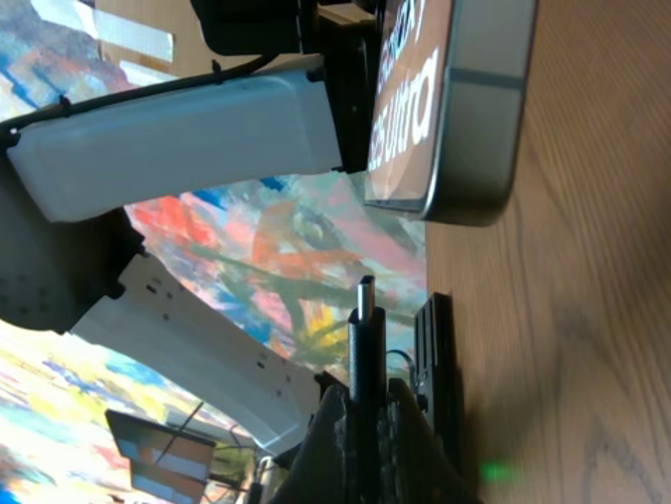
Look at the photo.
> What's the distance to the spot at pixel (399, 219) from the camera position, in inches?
38.4 in or so.
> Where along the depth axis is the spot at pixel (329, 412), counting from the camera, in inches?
The spot at pixel (329, 412) sits about 3.2 in away.
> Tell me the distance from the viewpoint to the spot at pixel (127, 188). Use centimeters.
That's 27.8 cm.
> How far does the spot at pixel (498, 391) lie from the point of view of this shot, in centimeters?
The camera is 40.1 cm from the spot at pixel (498, 391).
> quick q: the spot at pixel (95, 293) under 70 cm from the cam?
yes
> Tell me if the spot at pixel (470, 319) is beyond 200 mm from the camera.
yes
